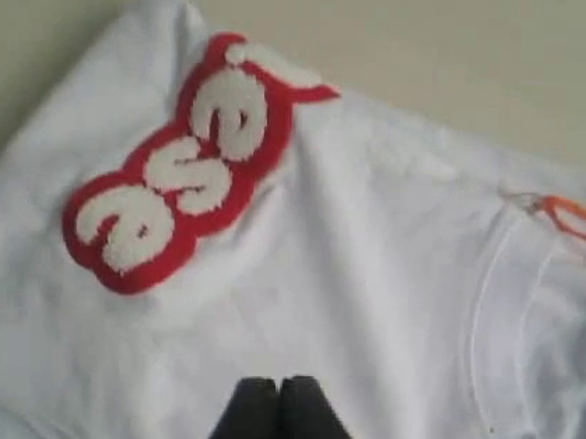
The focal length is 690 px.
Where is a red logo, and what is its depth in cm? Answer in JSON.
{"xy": [133, 222], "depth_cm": 31.7}
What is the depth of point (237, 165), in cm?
33.7
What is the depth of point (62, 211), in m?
0.32
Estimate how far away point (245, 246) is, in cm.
32.2
